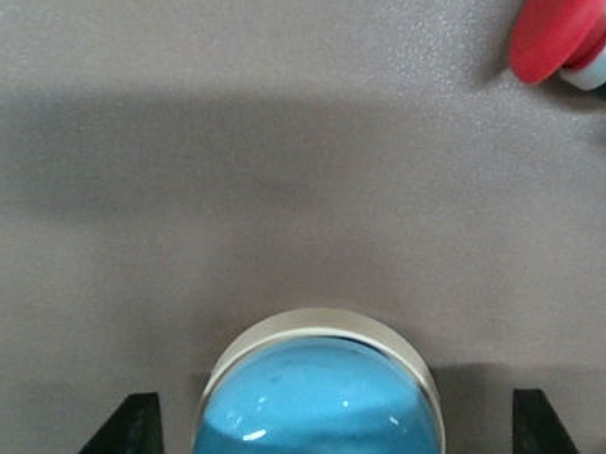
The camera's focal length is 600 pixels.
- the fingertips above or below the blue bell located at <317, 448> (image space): above
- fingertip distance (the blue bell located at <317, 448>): 40mm
